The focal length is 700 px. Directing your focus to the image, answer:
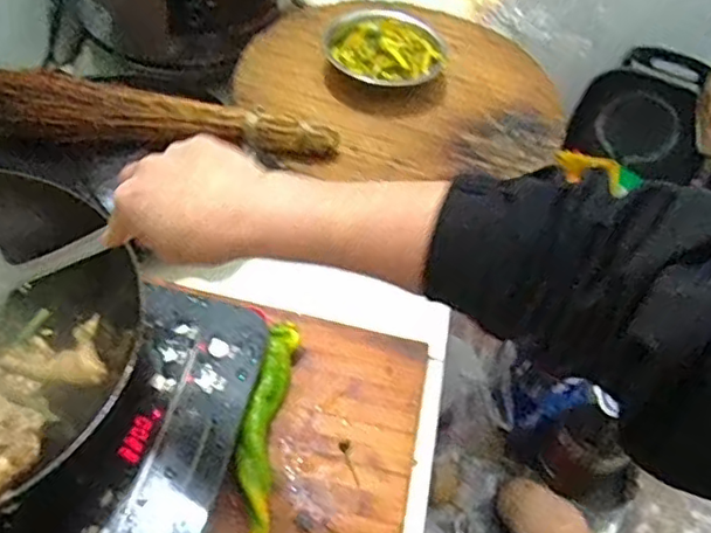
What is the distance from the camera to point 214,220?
15.35 inches

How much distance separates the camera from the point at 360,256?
37.9 cm

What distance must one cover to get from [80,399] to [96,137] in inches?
12.17

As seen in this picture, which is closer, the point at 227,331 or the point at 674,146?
the point at 227,331

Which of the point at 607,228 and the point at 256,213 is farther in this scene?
the point at 256,213

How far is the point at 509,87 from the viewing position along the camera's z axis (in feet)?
2.992

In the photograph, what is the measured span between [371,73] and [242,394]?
43.9 cm

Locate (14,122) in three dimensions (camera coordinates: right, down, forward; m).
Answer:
(-0.362, -0.153, 0.728)

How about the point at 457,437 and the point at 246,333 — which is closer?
the point at 246,333

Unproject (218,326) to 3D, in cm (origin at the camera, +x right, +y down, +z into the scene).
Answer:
(-12.7, 5.5, 63.9)

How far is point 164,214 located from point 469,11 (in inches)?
34.72

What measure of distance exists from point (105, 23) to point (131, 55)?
5.0 centimetres

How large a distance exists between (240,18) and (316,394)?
1.649 feet

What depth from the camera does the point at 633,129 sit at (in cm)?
173.7

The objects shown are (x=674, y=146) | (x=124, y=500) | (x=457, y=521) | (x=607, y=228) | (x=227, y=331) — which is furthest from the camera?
(x=674, y=146)

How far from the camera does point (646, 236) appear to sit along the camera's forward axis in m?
0.314

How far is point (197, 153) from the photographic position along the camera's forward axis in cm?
42.3

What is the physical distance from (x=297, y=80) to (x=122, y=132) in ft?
0.770

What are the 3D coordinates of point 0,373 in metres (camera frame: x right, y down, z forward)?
(-0.280, 0.084, 0.542)

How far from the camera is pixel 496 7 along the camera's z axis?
1125mm

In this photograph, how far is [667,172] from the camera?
1.823 metres

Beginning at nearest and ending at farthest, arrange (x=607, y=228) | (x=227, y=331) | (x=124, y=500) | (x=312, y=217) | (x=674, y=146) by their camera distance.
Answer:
(x=607, y=228) < (x=312, y=217) < (x=124, y=500) < (x=227, y=331) < (x=674, y=146)

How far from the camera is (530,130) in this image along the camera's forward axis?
2.827 ft
